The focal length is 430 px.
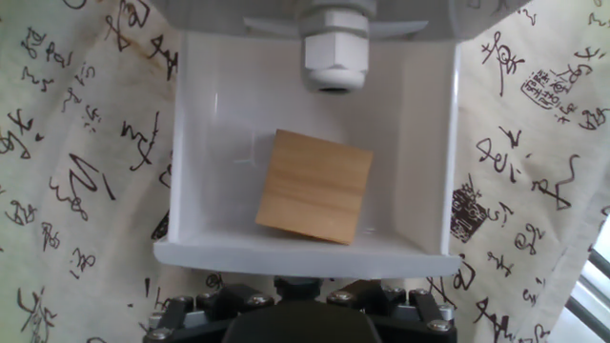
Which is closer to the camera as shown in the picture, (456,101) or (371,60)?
(456,101)

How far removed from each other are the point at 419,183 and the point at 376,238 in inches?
1.93

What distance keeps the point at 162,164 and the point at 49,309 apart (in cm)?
13.0

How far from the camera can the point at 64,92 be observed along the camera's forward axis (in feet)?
1.027

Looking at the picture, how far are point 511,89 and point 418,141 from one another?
101mm

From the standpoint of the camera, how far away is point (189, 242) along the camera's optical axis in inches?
9.39

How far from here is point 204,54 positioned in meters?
0.258

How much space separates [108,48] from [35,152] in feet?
0.299

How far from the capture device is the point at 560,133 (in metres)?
0.318

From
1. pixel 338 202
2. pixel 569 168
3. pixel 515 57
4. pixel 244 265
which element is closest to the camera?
pixel 244 265

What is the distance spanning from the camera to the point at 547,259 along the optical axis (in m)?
0.293

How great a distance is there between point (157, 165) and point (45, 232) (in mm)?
91

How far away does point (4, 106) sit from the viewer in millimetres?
305

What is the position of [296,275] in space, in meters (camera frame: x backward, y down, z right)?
(-0.234, 0.059, -0.006)

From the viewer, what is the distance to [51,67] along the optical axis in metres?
0.309

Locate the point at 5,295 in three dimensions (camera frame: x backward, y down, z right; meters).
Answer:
(-0.309, 0.092, -0.217)

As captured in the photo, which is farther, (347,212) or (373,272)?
(347,212)

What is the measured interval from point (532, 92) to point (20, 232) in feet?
1.298

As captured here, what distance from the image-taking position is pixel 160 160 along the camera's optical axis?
31.9cm

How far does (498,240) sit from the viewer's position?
1.042ft

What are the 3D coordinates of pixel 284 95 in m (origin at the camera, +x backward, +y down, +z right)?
(-0.320, -0.054, -0.017)

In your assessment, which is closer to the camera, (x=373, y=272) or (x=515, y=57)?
(x=373, y=272)

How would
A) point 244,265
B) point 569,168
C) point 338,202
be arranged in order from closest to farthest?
point 244,265 < point 338,202 < point 569,168
